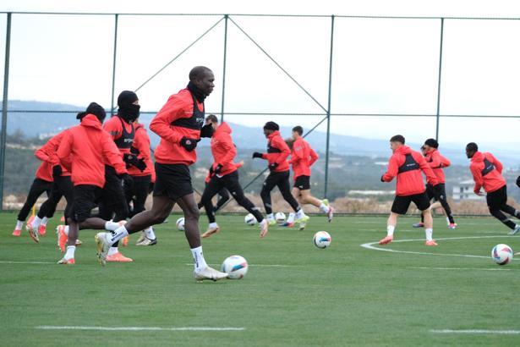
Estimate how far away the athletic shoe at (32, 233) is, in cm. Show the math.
Edges: (31, 225), (37, 243)
Real span across the line of sight ≈ 24.8 cm
Apparent span = √((37 - 31)² + (243 - 225)²) = 19 px
Focal length ≈ 2490 px
Depth = focal length × real span / apparent span = 2490 × 24.8 / 19 = 3250.1 cm
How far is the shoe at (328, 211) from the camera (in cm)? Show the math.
Edges: (324, 198), (330, 221)
Real span across the line of sight ≈ 44.0 cm
Apparent span = √((330 - 324)² + (221 - 198)²) = 24 px
Depth = focal length × real span / apparent span = 2490 × 44.0 / 24 = 4565.0 cm
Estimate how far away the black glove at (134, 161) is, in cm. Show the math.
Edges: (123, 159), (145, 164)
Real span across the line of sight ≈ 25.1 cm
Apparent span = √((145 - 123)² + (164 - 159)²) = 23 px
Depth = focal length × real span / apparent span = 2490 × 25.1 / 23 = 2717.3 cm
